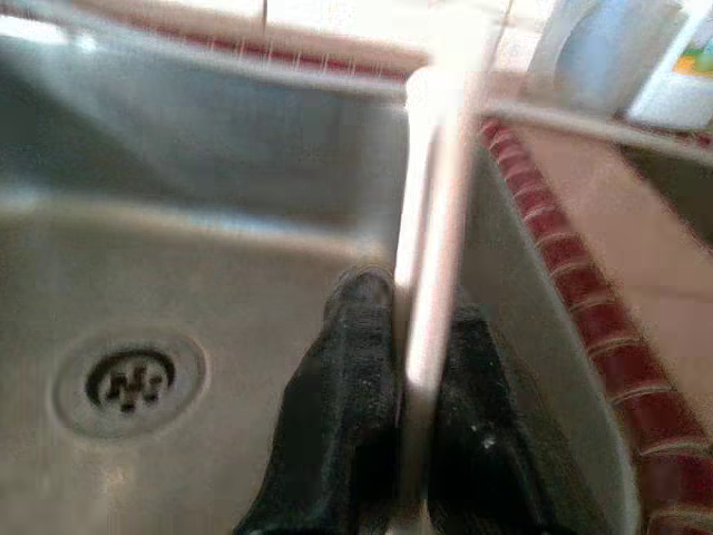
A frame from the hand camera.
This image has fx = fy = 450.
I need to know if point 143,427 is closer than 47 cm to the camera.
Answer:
yep
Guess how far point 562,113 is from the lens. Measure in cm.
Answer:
about 30.0 cm
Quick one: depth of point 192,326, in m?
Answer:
about 0.319 m
